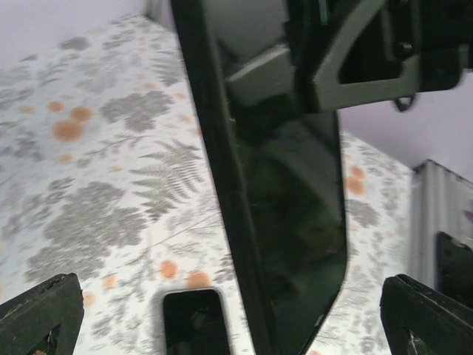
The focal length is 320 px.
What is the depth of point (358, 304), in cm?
43.3
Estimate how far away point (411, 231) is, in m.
0.56
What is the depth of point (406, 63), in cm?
14.6
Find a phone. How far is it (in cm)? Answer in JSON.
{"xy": [195, 322], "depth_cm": 34.6}
